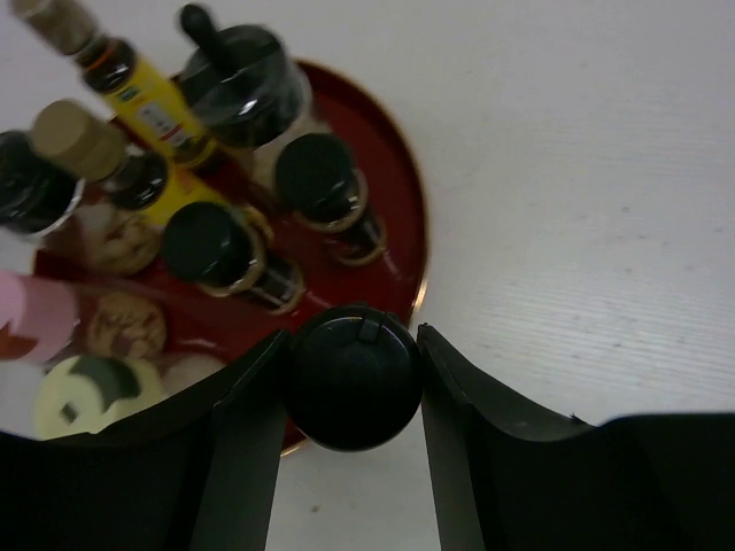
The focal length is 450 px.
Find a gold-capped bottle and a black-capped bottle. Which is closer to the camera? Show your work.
Gold-capped bottle: at (144, 98), depth ≈ 27.4 cm
Black-capped bottle: at (213, 249), depth ≈ 21.4 cm
Comparison: 21.4 < 27.4
Closer: black-capped bottle
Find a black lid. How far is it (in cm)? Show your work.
Pixel: (353, 379)
Endpoints: (353, 305), (353, 450)
Size in pixels = 450 - 305 = 145 px
Physical size ≈ 3.9 cm
Distance = focal length * physical size / size in pixels = 450 * 3.9 / 145 = 12.1 cm
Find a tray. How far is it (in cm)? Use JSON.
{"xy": [223, 327], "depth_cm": 31.9}
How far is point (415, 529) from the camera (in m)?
0.26
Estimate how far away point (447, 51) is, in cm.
34.2
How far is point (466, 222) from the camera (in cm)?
30.5
